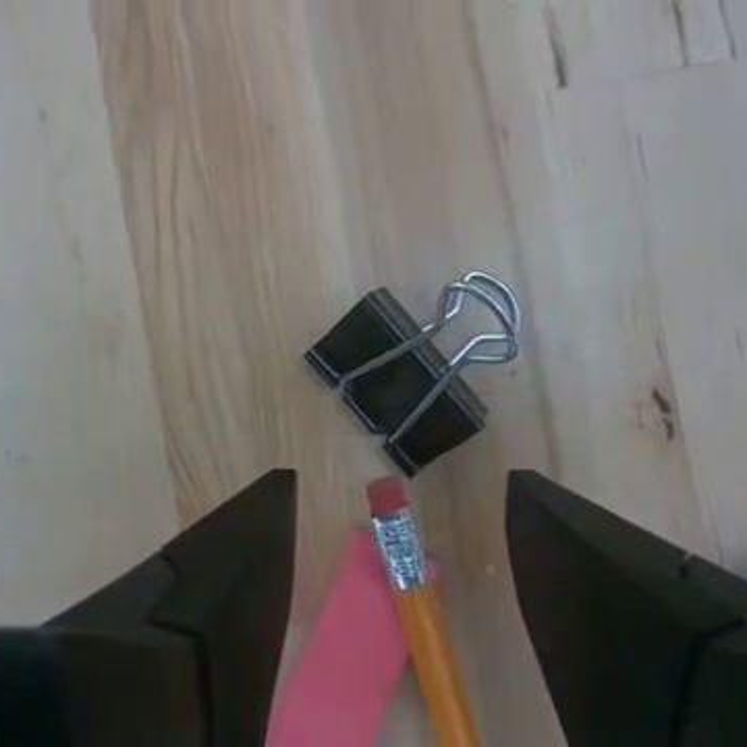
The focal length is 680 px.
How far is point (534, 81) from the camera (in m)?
0.14
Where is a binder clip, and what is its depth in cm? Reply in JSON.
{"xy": [374, 360], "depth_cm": 12.6}
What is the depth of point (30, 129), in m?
0.14
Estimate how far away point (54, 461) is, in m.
0.14
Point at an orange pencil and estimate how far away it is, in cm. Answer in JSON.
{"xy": [389, 507], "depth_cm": 12.9}
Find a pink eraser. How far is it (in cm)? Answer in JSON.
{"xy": [333, 698], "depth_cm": 13.1}
